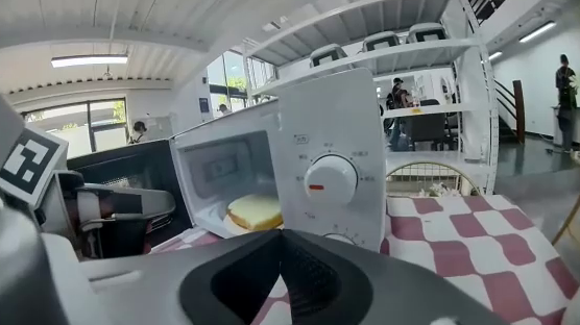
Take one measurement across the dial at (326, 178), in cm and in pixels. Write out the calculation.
Real size ≈ 3.7 cm
Edge pixels: (305, 175), (356, 183)
Apparent size = √((356 − 305)² + (183 − 175)²) = 52 px
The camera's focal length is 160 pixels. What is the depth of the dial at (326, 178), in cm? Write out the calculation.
Depth = focal length × real size ÷ apparent size = 160 × 3.7 ÷ 52 = 11.4 cm
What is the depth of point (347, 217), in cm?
11.8
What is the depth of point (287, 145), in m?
0.136
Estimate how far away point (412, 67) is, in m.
1.106
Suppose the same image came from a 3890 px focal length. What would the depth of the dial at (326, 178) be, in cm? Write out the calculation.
Depth = focal length × real size ÷ apparent size = 3890 × 3.7 ÷ 52 = 276.8 cm
